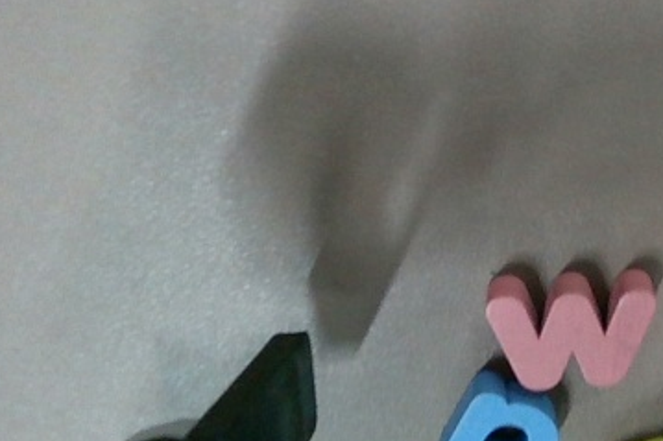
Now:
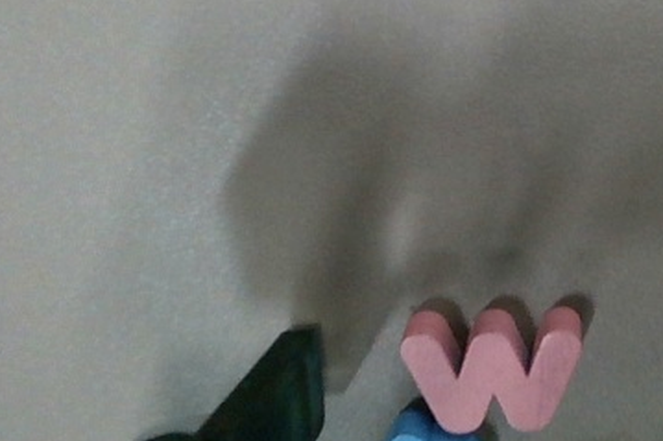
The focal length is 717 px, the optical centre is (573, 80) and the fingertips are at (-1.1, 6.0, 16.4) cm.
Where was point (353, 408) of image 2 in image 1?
[430, 369]
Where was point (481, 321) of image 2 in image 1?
[559, 284]
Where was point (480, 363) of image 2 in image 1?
[560, 323]
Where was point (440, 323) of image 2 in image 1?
[520, 286]
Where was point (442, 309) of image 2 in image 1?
[520, 273]
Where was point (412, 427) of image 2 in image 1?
[491, 385]
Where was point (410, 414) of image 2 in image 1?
[488, 373]
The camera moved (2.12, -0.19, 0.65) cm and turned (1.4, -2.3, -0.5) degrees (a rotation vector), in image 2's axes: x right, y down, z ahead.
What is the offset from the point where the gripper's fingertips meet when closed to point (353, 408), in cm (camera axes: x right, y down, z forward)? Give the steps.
In image 1: (430, 369)
Lens distortion: small
Without the rotation = (430, 369) rotated by (-1.4, 2.3, 0.5) degrees = (456, 386)
Shift in x = 456 - 353 = 103 px
Pixels from centre = 456 - 573 = -117 px
Depth = (focal length × move right - pixels from centre × move ahead) / shift = (717 × 2.12 - (-117) × 0.65) / 103 = (1520.04 - (-76.05)) / 103 = 1596.09 / 103 = 15.5 cm
Right of the camera = (x - centre x) × depth / focal length = (353 - 573) × 15.5 / 717 = -4.8 cm
Down from the camera = (y - centre y) × depth / focal length = (408 - 80) × 15.5 / 717 = 7.1 cm
Offset = (right, down, depth) - fingertips = (-4.8, 7.1, 15.5) - (-1.1, 6.0, 16.4) = (-3.7, 1.1, -0.9) cm
Between the fingers? maybe
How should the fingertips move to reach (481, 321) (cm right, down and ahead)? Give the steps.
In image 1: (559, 284)
Lens distortion: small
Without the rotation = (559, 284) rotated by (-1.4, 2.3, 0.5) degrees = (586, 303)
Shift in x = 586 - 481 = 105 px
Pixels from centre = 586 - 573 = 13 px
Depth = (focal length × move right - pixels from centre × move ahead) / shift = (717 × 2.12 - 13 × 0.65) / 105 = (1520.04 - 8.45) / 105 = 1511.59 / 105 = 14.4 cm
Right of the camera = (x - centre x) × depth / focal length = (481 - 573) × 14.4 / 717 = -1.8 cm
Down from the camera = (y - centre y) × depth / focal length = (321 - 80) × 14.4 / 717 = 4.8 cm
Offset = (right, down, depth) - fingertips = (-1.8, 4.8, 14.4) - (-1.1, 6.0, 16.4) = (-0.7, -1.2, -2.0) cm
Between the fingers? maybe
